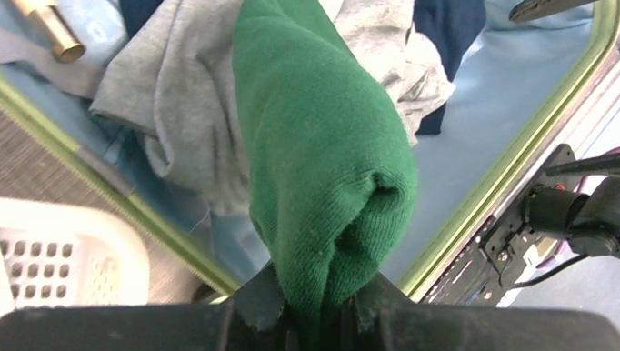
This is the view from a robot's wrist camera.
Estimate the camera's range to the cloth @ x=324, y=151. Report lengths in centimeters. 7.7 centimeters
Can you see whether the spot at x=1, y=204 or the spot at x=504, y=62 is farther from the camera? the spot at x=504, y=62
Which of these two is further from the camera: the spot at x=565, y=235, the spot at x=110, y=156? the spot at x=565, y=235
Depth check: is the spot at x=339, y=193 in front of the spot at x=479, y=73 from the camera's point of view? yes
